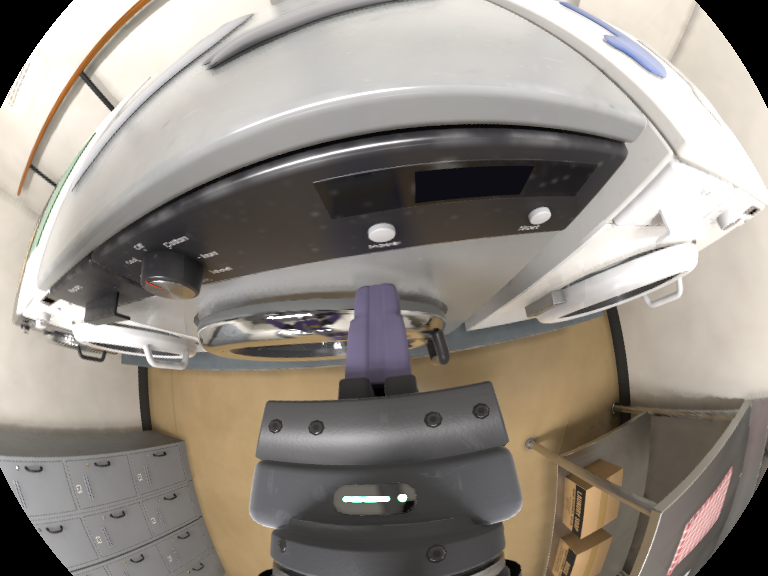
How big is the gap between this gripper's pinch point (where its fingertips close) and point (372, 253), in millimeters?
65

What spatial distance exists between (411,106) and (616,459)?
4.780 feet

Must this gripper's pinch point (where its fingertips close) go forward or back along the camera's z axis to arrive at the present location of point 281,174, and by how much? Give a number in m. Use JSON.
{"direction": "back", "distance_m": 0.036}

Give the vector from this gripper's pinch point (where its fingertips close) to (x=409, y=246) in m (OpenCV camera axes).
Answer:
(0.021, -0.033, 0.044)

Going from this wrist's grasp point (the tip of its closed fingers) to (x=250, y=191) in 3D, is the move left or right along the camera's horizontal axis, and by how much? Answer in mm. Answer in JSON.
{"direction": "left", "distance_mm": 57}

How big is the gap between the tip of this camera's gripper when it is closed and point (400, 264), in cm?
8.8

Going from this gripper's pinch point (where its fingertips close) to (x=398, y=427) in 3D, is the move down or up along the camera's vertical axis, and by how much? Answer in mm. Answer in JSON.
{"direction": "down", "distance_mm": 31}

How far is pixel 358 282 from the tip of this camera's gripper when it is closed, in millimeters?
116

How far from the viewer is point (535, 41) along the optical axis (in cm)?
7.9

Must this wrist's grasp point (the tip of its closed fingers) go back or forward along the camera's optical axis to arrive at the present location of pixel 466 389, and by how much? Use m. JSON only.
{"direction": "back", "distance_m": 0.066}

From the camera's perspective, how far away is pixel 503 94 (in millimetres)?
66

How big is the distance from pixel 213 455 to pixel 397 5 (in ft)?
6.314

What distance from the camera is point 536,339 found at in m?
1.129

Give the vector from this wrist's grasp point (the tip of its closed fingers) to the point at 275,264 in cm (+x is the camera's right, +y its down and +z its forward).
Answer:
(-7.6, -2.2, 4.3)

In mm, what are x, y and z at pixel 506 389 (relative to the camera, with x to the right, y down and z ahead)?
(596, 494, 1078)

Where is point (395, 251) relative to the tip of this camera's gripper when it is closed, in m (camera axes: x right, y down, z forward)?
(0.012, -0.032, 0.058)

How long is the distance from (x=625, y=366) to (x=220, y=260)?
1719 mm

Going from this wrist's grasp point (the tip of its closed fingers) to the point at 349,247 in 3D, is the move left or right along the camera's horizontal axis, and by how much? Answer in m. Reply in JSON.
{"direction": "left", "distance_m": 0.019}

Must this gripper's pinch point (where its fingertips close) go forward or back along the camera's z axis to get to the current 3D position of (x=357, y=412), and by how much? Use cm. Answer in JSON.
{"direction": "back", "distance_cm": 6.7}

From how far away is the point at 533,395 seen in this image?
3.437 ft
